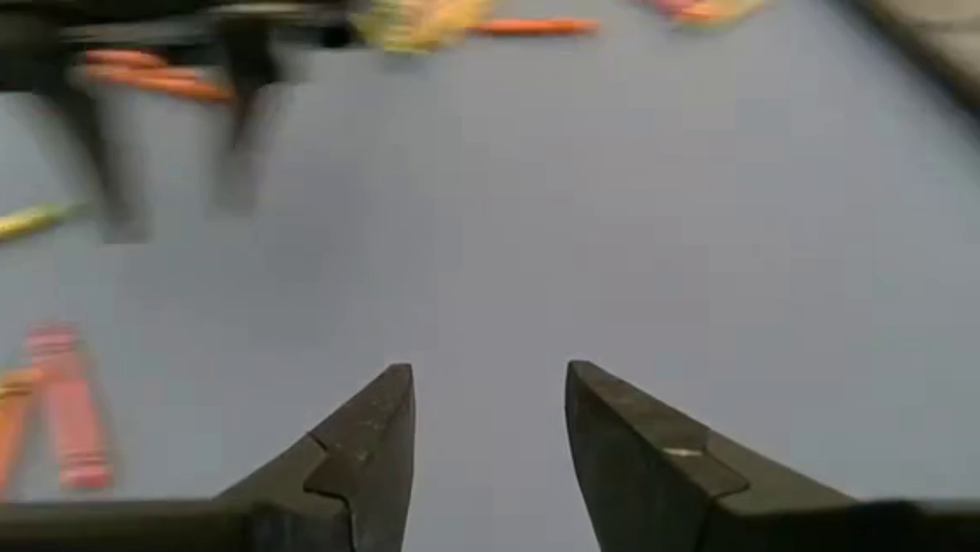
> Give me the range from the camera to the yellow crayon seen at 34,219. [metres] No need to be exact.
0.30 metres
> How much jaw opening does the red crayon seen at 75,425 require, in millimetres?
20 millimetres
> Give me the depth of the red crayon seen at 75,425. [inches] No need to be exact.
10 inches
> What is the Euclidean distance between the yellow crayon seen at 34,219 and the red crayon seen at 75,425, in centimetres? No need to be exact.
13 centimetres
